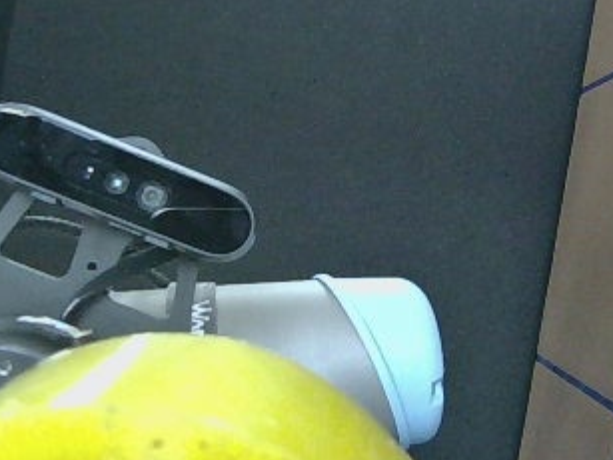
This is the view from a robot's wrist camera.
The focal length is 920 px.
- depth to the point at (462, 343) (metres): 1.38
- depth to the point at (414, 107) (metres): 1.38
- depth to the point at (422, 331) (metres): 0.43
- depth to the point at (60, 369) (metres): 0.13
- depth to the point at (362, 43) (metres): 1.38
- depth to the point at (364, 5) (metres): 1.38
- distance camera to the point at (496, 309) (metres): 1.38
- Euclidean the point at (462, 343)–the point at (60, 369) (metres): 1.29
